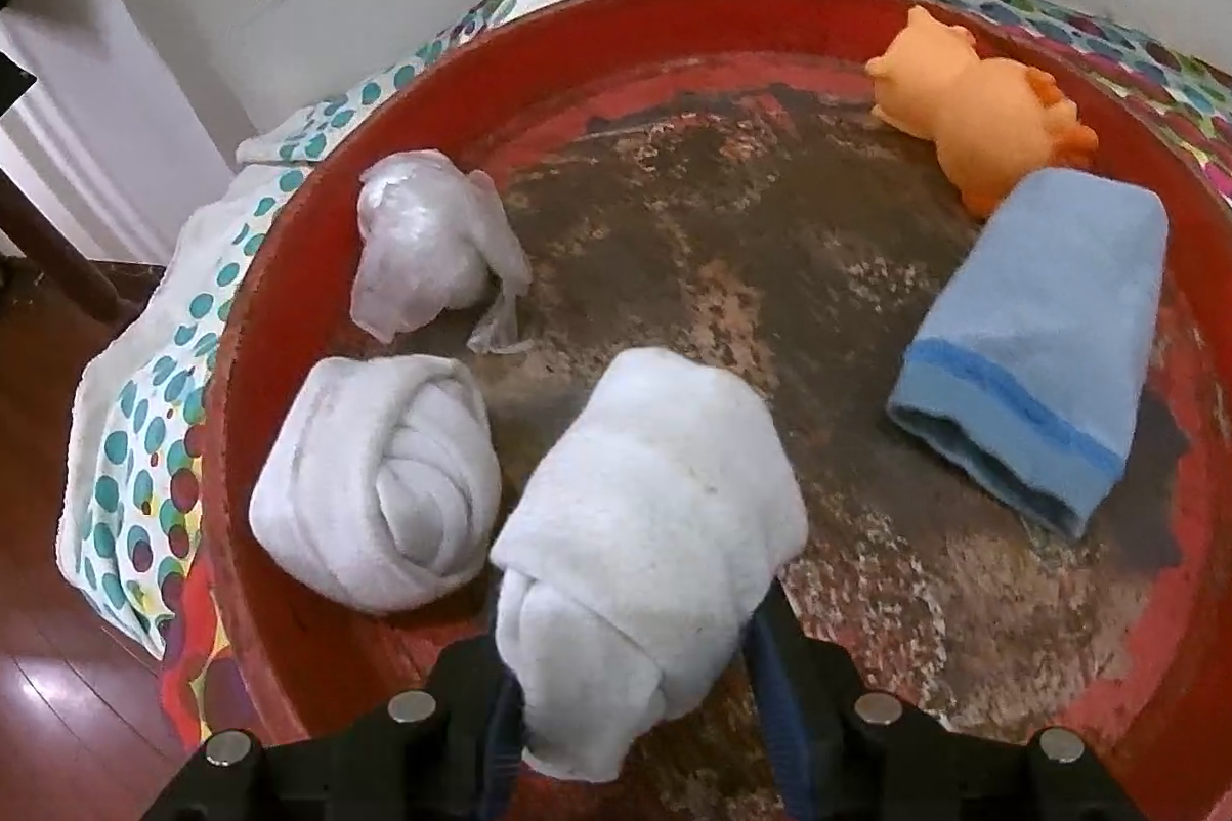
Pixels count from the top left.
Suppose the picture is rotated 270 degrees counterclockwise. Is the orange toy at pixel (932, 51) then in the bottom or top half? bottom
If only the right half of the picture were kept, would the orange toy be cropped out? no
